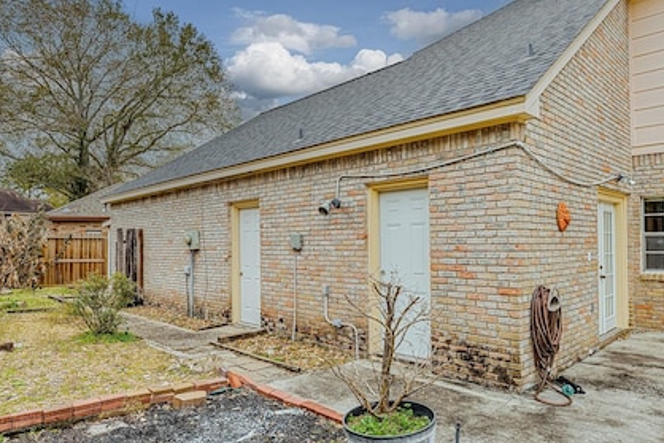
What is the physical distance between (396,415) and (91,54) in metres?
21.3

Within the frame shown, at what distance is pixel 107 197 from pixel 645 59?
39.2 feet

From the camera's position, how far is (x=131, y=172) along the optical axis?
22.7 metres

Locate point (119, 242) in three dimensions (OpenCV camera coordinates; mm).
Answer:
(-5476, 543, 11831)

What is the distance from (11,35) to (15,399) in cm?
318

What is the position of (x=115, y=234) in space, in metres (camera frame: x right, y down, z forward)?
(-5.86, 0.35, 12.40)

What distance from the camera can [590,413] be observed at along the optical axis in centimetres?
392

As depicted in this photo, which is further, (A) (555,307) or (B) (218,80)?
(B) (218,80)

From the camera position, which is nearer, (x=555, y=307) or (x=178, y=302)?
(x=555, y=307)

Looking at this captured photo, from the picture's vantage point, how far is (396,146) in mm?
5666

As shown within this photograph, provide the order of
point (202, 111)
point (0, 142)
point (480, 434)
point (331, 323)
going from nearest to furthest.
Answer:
point (480, 434) < point (331, 323) < point (0, 142) < point (202, 111)

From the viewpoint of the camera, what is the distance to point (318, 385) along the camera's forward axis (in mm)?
4697

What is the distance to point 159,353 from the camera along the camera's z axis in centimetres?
611

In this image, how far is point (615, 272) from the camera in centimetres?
718

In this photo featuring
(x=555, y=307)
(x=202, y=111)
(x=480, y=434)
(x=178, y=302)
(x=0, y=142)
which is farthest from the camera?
(x=202, y=111)

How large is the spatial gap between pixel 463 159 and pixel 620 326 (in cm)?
440

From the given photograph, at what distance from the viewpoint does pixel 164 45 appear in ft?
71.1

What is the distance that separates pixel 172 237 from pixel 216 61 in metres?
15.8

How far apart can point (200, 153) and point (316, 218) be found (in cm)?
627

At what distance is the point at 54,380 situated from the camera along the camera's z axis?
4782 millimetres

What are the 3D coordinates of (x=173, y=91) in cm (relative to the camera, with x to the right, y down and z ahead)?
(-742, -605, 2196)

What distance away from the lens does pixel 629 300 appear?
24.2ft

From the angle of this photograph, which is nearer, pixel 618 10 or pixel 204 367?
pixel 204 367
